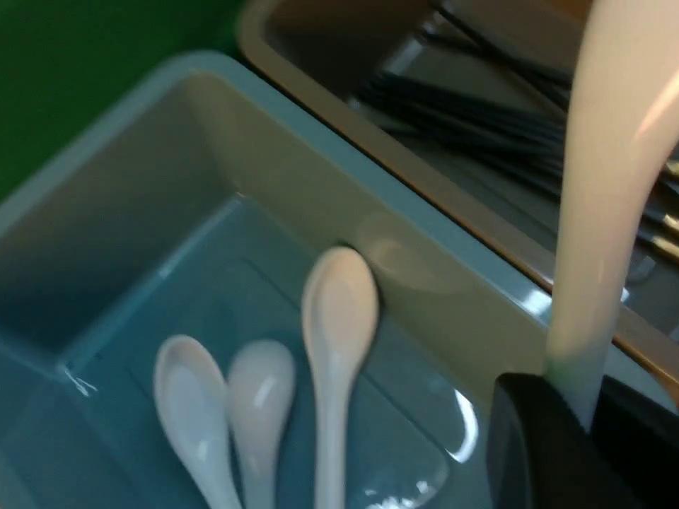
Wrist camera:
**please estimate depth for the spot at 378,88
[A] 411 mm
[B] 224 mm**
A

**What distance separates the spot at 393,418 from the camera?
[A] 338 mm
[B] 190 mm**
A

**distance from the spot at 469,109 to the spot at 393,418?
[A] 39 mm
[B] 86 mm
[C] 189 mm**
C

